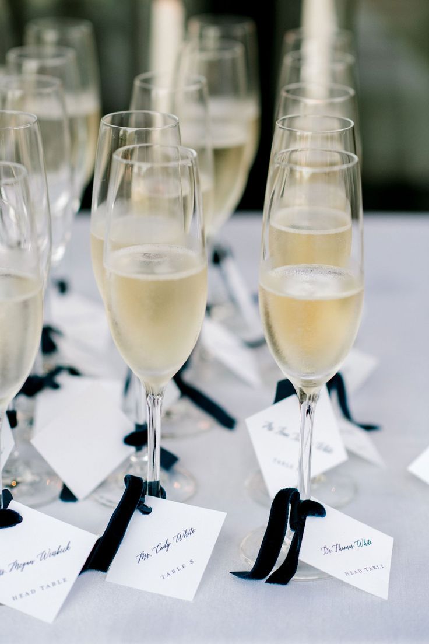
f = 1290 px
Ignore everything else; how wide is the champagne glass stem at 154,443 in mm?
7
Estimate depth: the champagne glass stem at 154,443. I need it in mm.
694
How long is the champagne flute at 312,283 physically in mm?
219
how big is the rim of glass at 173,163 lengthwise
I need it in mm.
42
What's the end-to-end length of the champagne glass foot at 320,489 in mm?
65
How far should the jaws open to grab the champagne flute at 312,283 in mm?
51
